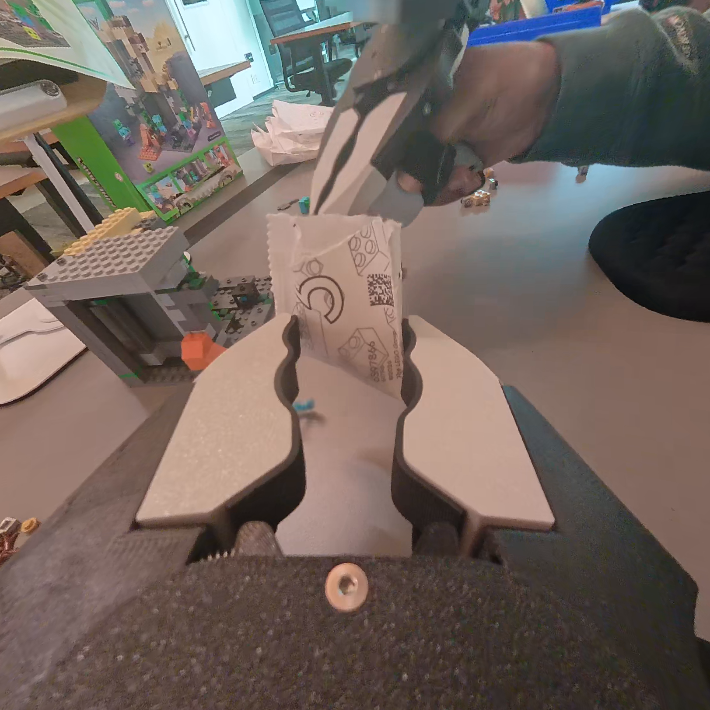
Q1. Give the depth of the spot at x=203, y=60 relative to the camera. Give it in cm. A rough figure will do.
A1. Roughly 455 cm.

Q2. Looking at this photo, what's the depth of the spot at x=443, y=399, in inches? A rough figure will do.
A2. Its depth is about 3 in.

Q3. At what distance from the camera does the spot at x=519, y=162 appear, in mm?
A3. 250 mm from the camera.

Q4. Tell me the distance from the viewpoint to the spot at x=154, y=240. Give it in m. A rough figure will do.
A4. Around 0.21 m.

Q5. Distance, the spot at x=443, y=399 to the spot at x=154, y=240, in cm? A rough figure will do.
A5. roughly 20 cm

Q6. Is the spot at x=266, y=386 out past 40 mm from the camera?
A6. yes

